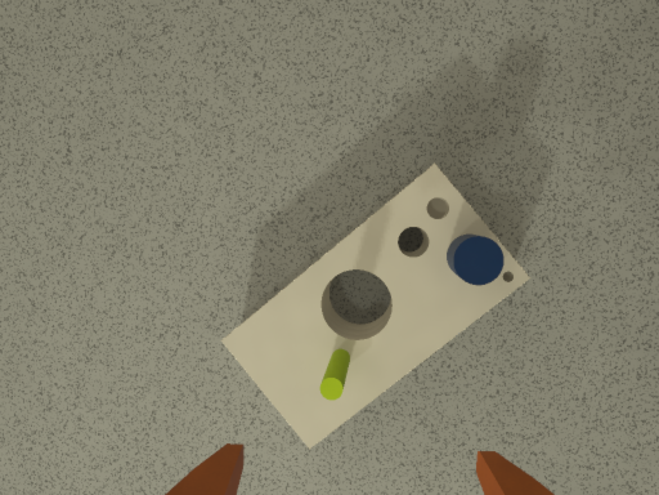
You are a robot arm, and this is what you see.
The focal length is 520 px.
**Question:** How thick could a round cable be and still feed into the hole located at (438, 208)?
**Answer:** 16 mm

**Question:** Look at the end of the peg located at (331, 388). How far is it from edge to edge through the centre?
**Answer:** 14 mm

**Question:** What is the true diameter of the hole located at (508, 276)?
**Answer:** 8 mm

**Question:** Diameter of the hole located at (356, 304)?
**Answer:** 53 mm

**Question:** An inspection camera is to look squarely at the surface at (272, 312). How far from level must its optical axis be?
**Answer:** 90 deg

